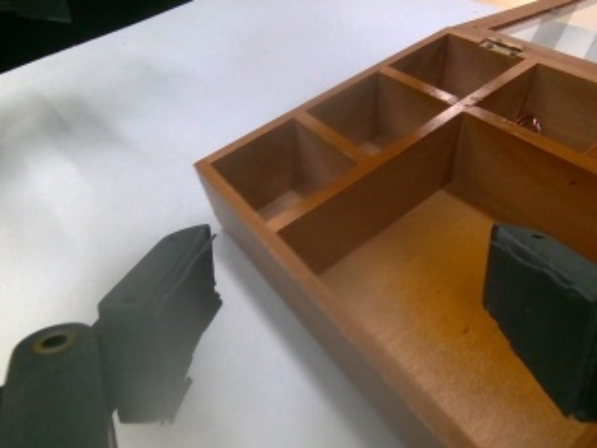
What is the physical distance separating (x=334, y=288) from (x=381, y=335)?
3.3cm

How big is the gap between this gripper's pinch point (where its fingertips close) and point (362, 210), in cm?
9.0

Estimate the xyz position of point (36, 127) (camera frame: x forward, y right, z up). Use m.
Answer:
(0.363, -0.230, 0.085)

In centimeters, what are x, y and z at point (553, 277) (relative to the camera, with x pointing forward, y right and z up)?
(6.9, 4.4, -0.9)

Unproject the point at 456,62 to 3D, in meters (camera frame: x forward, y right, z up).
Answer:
(0.266, 0.105, 0.108)

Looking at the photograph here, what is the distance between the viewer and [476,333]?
176mm

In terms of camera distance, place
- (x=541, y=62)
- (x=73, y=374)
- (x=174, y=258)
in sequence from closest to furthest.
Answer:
(x=73, y=374) → (x=174, y=258) → (x=541, y=62)

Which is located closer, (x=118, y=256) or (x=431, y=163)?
(x=431, y=163)

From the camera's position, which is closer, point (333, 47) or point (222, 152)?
point (222, 152)

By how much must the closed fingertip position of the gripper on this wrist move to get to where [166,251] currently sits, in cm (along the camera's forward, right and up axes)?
(-2.6, -4.0, 0.1)

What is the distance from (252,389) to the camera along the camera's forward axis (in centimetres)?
18.0

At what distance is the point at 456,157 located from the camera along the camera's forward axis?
0.223 m

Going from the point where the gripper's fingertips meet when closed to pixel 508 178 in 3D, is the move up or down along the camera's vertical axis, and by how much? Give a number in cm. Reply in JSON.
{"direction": "up", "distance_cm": 2.9}

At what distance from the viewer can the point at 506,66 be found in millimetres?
237

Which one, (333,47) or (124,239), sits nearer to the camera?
(124,239)

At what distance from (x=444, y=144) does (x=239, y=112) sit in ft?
0.582

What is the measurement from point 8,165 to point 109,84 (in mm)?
120

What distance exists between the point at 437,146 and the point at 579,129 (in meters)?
0.088

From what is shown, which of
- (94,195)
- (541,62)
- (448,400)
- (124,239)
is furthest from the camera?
(94,195)

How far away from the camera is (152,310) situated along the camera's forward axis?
0.221 ft

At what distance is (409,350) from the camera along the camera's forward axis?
177mm

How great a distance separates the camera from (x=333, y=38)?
15.27 inches

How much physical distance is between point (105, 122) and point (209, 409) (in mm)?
273

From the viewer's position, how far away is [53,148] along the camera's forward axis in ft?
1.107

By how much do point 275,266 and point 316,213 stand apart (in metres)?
0.029

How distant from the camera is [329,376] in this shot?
178 millimetres

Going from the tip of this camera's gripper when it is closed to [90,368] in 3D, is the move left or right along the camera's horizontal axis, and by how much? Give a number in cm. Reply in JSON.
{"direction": "left", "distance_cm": 4.3}
